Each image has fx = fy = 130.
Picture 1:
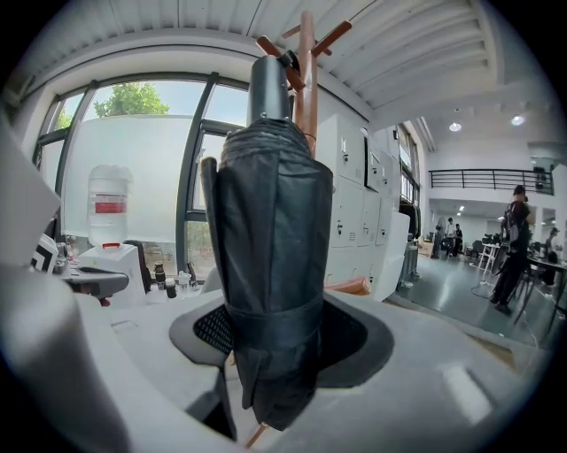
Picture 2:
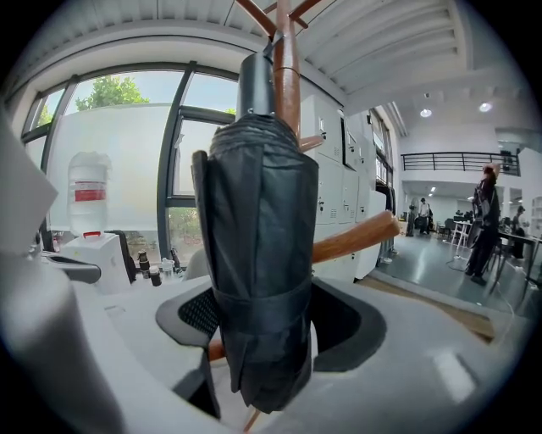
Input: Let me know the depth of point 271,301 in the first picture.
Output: Approximately 6.2 cm.
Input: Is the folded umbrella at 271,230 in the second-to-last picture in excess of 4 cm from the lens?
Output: yes
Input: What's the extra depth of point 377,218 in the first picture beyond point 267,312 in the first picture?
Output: I'd say 92.7 cm.
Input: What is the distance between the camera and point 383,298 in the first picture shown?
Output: Roughly 123.4 cm.
